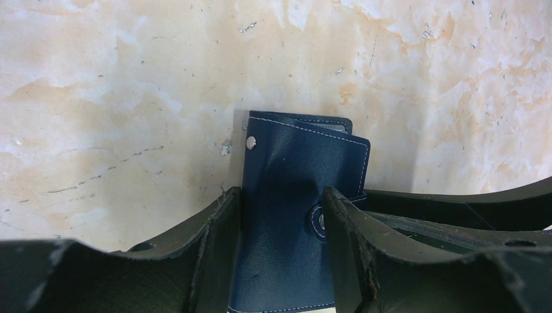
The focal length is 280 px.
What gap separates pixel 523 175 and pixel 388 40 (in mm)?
226

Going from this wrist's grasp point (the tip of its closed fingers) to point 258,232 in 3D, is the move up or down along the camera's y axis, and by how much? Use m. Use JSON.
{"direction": "down", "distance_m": 0.020}

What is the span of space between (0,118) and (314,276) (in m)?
0.162

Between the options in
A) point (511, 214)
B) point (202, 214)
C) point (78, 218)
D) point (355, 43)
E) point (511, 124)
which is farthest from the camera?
point (511, 124)

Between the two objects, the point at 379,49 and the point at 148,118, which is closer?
the point at 148,118

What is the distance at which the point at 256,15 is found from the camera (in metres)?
0.149

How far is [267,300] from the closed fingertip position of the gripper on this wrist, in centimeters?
6.0

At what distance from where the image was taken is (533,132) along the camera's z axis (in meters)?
0.290

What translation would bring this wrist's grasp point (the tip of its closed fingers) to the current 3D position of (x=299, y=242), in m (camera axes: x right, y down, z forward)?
(0.010, 0.027, 0.004)

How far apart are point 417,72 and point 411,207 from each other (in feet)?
0.341

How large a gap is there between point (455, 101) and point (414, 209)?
0.120 metres

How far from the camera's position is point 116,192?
0.129 meters

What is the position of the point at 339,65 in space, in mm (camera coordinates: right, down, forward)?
(37, -57, 176)

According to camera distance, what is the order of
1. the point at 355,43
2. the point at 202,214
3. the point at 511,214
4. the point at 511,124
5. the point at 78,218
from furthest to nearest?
the point at 511,124 → the point at 355,43 → the point at 511,214 → the point at 78,218 → the point at 202,214

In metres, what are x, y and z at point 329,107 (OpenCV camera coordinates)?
(0.030, -0.030, 0.175)

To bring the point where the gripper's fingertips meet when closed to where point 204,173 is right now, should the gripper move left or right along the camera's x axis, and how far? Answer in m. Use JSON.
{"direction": "left", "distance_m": 0.039}

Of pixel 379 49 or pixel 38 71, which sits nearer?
pixel 38 71

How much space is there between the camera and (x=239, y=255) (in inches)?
5.71

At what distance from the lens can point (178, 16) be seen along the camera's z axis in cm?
13.3

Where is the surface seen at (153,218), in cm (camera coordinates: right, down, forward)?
(-6.2, 3.0, 13.7)

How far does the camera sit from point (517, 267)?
0.103ft

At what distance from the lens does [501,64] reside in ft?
0.832

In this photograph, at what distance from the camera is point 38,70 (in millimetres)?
112

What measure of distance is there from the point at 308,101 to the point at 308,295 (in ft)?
0.370

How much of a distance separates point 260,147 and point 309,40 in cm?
7.4

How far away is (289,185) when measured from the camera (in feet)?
0.479
